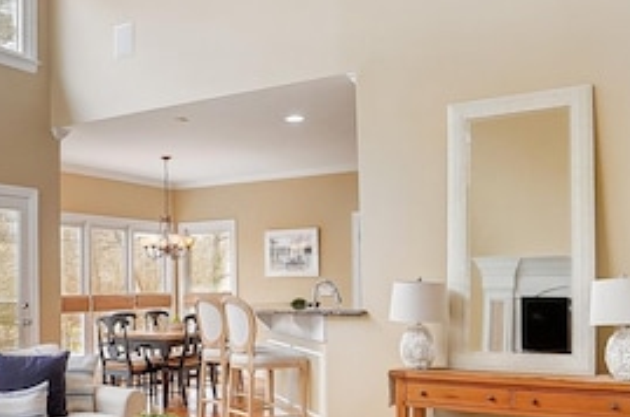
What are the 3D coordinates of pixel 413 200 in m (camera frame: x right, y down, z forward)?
(0.62, -0.04, 5.02)

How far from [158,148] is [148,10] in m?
2.02

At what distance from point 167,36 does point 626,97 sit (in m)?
3.28

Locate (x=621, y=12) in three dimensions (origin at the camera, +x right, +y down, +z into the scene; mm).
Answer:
(1701, -1093, 4698)

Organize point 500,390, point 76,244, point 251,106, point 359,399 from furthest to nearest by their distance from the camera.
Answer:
1. point 76,244
2. point 251,106
3. point 359,399
4. point 500,390

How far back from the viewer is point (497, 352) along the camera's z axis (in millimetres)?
4692

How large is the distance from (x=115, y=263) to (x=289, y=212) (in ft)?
7.91

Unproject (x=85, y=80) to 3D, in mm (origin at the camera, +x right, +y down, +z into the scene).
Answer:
(-2031, -1125, 6202)

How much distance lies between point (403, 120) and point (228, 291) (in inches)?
212

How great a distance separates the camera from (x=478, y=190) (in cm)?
485

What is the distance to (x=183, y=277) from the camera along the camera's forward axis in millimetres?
10158

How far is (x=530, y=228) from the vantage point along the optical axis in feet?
15.5

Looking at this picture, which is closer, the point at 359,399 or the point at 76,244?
the point at 359,399

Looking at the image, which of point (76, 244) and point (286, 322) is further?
point (76, 244)

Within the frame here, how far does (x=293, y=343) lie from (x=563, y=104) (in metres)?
2.92

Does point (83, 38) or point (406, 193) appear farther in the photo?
point (83, 38)

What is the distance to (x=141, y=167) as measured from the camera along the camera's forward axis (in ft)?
29.0

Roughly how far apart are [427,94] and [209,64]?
67.4 inches

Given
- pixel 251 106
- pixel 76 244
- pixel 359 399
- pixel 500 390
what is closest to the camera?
pixel 500 390

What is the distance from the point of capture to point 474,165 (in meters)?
4.89

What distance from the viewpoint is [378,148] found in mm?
5151

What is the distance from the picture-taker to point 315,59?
5380mm

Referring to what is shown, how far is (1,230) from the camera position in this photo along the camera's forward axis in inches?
227
